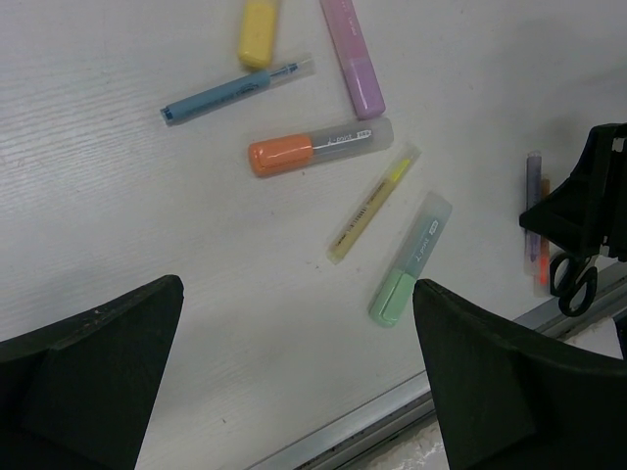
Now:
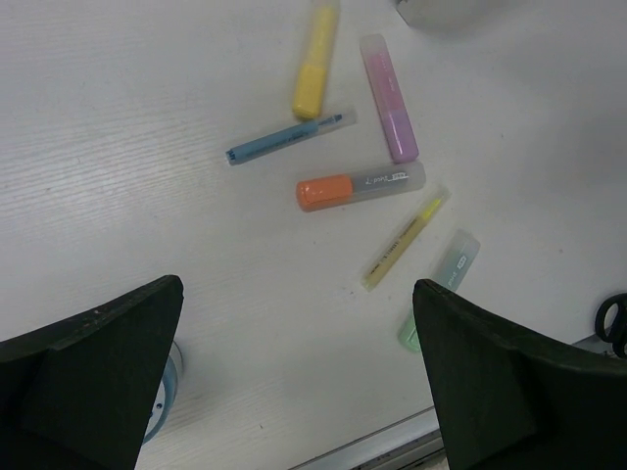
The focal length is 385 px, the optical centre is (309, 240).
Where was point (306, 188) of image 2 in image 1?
[259, 151]
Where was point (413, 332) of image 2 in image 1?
[386, 307]
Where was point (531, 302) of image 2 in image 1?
[502, 264]
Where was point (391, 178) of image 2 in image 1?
[355, 137]
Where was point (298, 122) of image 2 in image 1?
[246, 73]
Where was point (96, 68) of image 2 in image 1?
out of view
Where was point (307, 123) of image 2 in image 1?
[256, 74]
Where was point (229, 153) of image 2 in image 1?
[165, 111]
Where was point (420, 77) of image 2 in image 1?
[384, 20]
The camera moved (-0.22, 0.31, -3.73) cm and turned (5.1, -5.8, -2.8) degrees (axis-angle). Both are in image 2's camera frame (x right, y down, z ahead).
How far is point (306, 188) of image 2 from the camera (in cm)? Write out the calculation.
Same point in image 1: (259, 151)
Lens distortion: small
Corrected for the turn = (259, 151) rotated by (-5.1, 5.8, 2.8) degrees = (302, 186)
Parallax in x = 302 - 306 = -4 px, too small to triangulate
Estimated depth ≈ 31.2 cm
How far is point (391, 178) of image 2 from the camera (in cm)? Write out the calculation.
Same point in image 1: (355, 137)
Lens distortion: small
Corrected for the turn = (355, 137) rotated by (-5.1, 5.8, 2.8) degrees = (398, 175)
Parallax in x = 398 - 391 = 7 px, too small to triangulate
Estimated depth ≈ 33.2 cm
